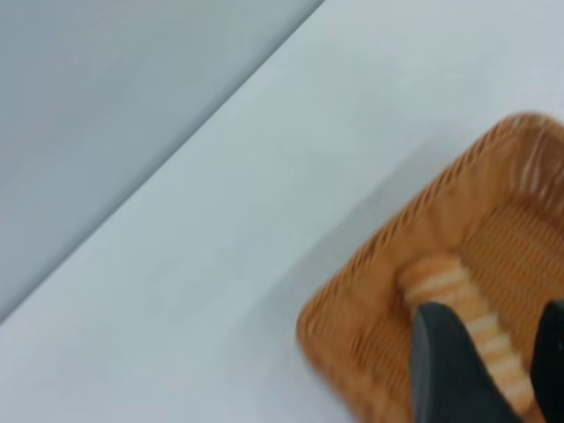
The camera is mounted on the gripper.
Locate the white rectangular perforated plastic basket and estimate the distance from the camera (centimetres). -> white rectangular perforated plastic basket not visible
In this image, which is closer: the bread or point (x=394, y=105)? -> bread
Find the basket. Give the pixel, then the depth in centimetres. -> (x=370, y=291), 47.3 centimetres
